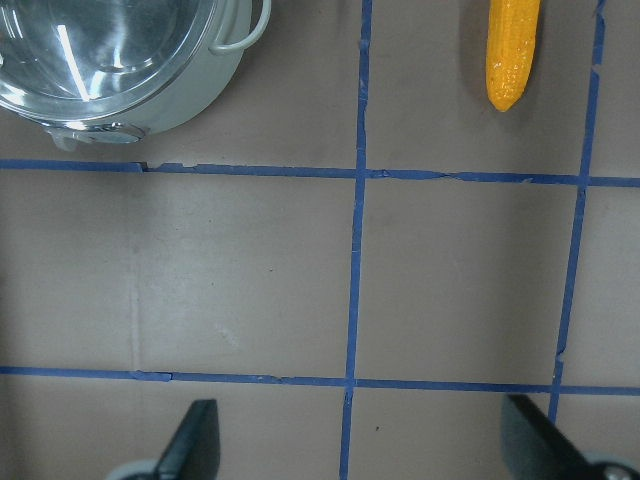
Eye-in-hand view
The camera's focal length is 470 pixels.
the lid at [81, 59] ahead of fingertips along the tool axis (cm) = 27
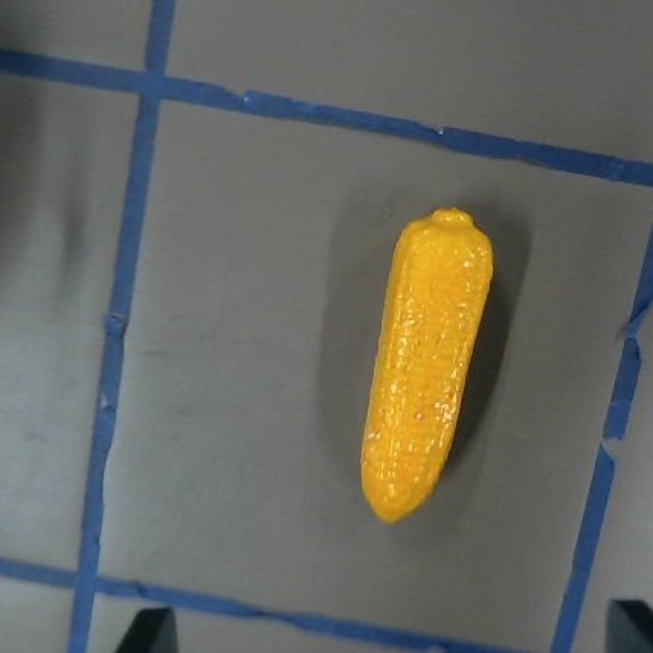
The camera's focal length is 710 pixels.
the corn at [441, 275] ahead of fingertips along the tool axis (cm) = 13
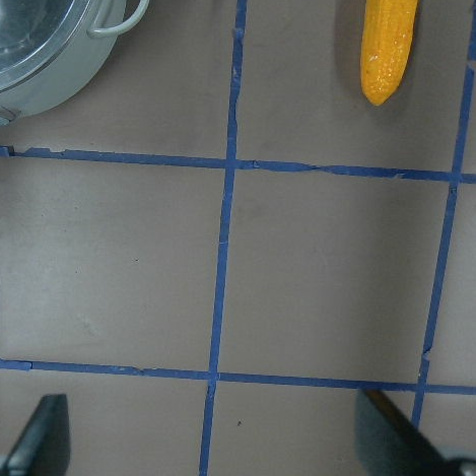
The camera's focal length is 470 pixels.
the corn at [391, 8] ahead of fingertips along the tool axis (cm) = 30
